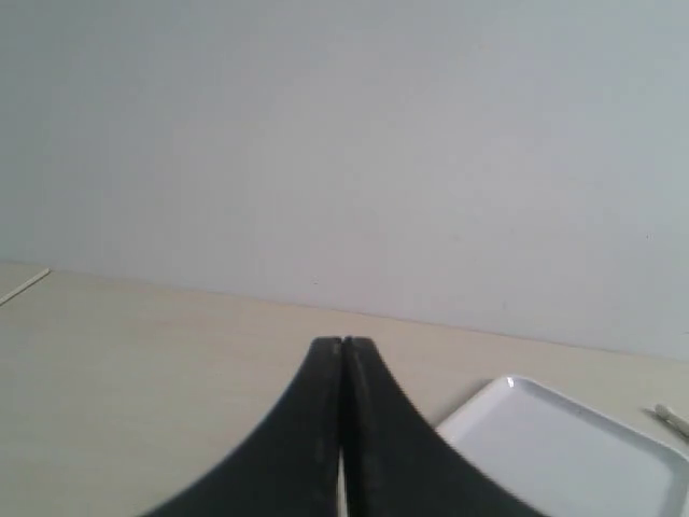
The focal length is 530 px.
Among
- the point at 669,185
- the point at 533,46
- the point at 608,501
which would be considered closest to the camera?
the point at 608,501

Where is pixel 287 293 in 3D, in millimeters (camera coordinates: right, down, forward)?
(-73, 78, 706)

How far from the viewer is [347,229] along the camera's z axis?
0.667 metres

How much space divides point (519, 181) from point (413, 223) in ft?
0.439

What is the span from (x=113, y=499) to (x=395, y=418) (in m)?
0.371

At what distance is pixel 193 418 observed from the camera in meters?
0.466

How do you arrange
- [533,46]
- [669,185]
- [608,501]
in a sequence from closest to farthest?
[608,501] < [533,46] < [669,185]

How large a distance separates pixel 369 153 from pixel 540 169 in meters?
0.201

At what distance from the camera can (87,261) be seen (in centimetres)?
70.0

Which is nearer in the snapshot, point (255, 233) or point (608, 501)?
point (608, 501)

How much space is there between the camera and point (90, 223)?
0.679 m

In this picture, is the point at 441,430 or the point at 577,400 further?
the point at 577,400

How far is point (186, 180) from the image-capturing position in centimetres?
65.0

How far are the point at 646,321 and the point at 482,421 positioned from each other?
320 millimetres

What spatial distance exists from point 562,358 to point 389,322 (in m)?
0.221

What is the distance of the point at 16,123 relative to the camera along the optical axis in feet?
2.076

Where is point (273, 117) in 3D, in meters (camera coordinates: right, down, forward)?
(-0.080, -0.135, 0.614)

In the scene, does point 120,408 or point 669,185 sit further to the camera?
point 669,185

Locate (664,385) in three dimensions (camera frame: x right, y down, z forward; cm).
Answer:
(38.9, 18.1, 64.7)

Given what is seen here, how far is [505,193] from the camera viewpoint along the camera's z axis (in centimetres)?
63.9

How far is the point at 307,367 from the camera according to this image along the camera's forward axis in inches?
3.89

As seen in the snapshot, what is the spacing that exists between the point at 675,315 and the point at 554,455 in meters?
0.325

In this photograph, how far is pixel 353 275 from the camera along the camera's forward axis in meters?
0.692
